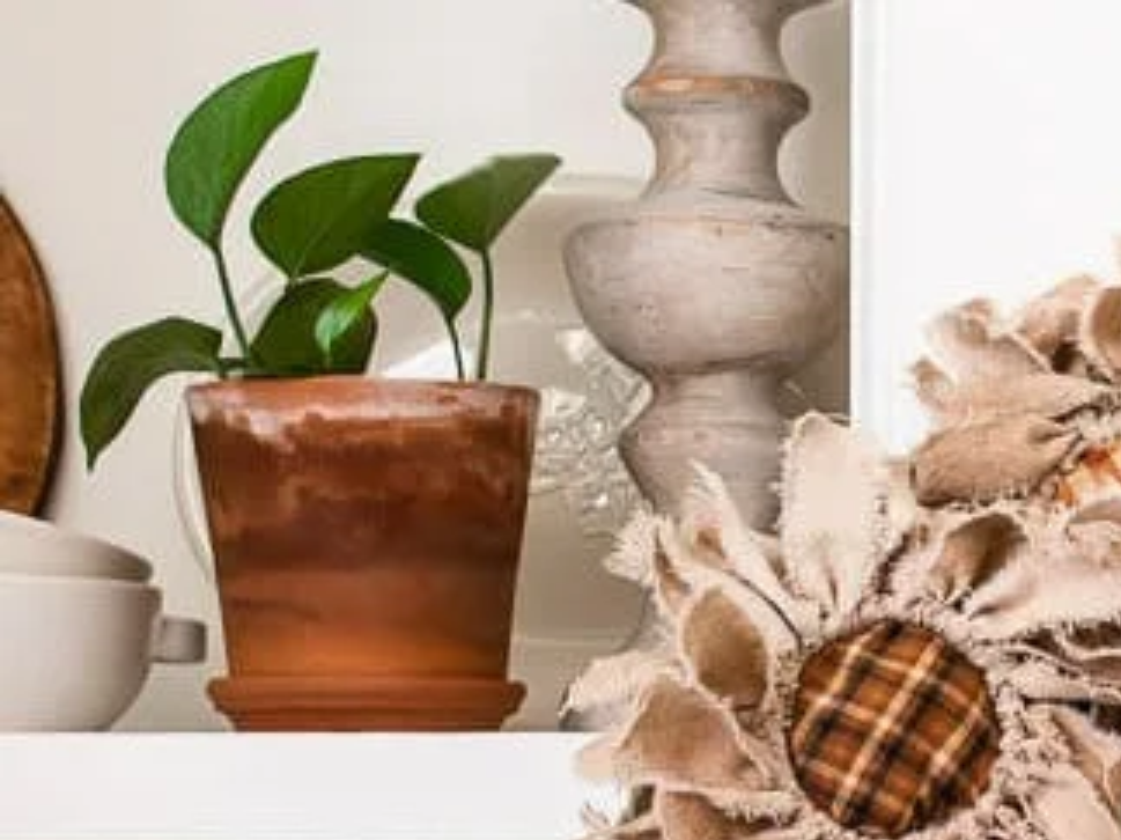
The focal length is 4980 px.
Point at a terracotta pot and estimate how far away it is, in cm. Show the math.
Position in the image: (366, 550)
Endpoints: (348, 380), (383, 730)
Size in the image = √((383 − 348)² + (730 − 380)²) = 352 px
Physical size ≈ 11.5 cm
Distance from the camera = focal length × physical size / size in the image = 4980 × 11.5 / 352 = 162.7 cm
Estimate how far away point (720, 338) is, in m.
1.682
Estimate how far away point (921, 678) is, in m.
1.424
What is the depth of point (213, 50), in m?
1.862
